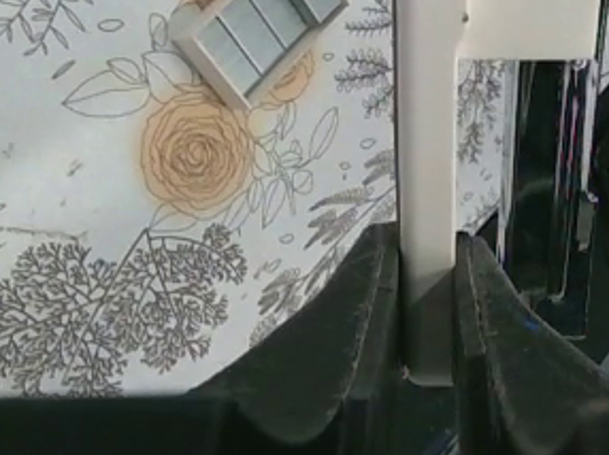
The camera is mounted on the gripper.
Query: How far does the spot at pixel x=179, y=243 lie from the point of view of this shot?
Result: 27.3 centimetres
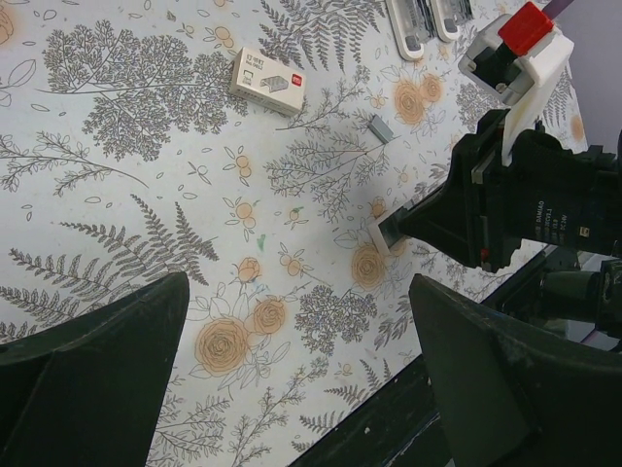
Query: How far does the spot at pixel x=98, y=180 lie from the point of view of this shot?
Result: 23.4 centimetres
